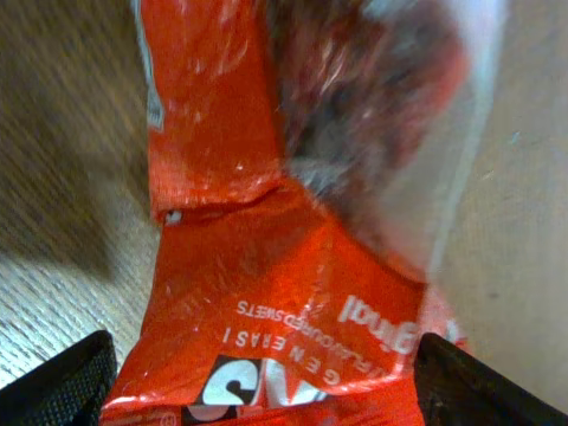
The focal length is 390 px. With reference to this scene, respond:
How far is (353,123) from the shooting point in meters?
0.126

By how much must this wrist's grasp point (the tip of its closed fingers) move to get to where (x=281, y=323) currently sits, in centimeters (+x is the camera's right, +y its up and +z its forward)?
(0.5, 1.1, -1.5)

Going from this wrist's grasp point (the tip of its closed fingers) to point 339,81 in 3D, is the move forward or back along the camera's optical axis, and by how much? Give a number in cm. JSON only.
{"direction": "forward", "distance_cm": 2.2}

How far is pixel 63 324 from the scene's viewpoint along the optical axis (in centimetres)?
10.1

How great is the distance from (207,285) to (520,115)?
0.523ft

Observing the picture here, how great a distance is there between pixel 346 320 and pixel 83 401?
5.8cm

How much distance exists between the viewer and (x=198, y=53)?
0.090 meters

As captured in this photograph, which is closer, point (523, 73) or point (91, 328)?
point (91, 328)

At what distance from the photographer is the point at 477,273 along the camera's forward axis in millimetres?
200

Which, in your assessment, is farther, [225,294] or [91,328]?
[91,328]

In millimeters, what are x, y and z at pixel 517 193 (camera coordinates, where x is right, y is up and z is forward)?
(114, 10, 193)

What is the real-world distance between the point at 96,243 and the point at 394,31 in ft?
0.356

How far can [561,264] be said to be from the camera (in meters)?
0.246

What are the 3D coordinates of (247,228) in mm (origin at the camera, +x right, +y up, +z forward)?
(-9, -4, 90)

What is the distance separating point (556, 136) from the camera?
192 millimetres

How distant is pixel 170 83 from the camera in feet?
0.295

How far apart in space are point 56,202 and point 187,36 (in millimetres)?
51

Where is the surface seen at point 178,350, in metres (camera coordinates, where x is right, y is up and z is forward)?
(-0.021, -0.027, 0.075)

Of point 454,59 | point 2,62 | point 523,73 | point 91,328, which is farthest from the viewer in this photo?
point 523,73

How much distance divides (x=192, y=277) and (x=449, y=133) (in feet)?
0.384

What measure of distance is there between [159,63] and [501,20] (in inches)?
5.08

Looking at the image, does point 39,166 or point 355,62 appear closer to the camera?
point 39,166

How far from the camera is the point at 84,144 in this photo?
0.292 ft

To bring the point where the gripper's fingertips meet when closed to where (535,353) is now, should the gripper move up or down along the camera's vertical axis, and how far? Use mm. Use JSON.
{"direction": "down", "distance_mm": 64}

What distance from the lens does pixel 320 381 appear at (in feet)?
0.265

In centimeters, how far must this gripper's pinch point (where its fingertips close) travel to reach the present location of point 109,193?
5.6

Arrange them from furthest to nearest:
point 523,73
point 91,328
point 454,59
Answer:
point 523,73
point 454,59
point 91,328
